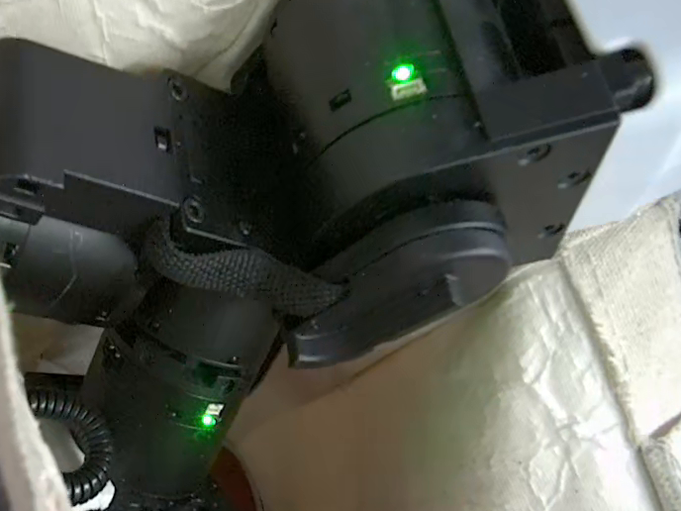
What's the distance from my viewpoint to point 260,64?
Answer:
17.6cm.
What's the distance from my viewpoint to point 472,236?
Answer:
15.5cm.
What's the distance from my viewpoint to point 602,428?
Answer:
25.4cm.
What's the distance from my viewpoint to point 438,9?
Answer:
15.9cm.
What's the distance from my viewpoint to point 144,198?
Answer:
14.4cm.
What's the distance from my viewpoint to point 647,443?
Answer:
25.5cm.
